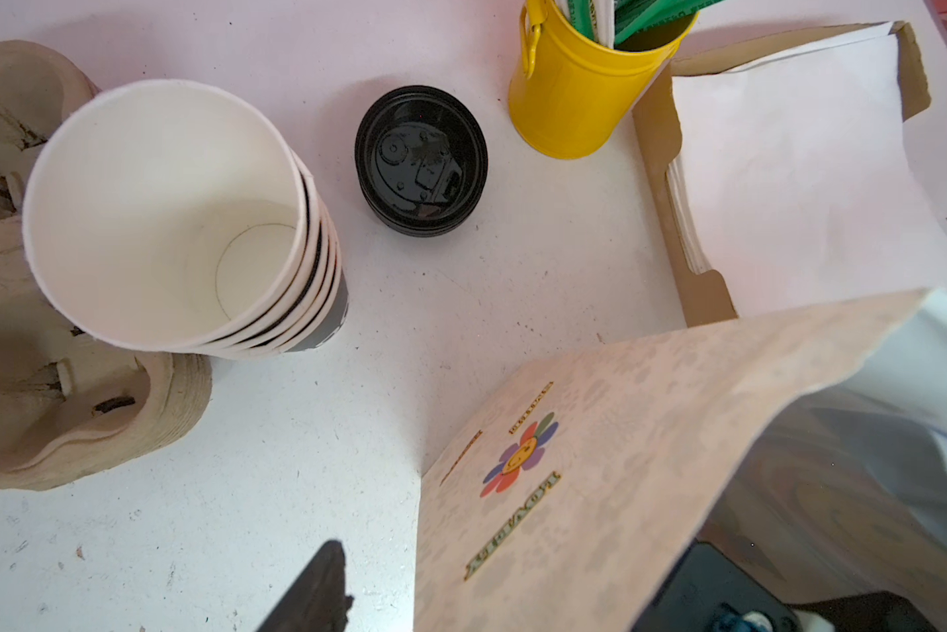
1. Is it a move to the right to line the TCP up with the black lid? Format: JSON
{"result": false}
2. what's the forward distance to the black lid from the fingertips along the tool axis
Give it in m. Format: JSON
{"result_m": 0.272}
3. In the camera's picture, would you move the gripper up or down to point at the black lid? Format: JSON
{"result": "up"}
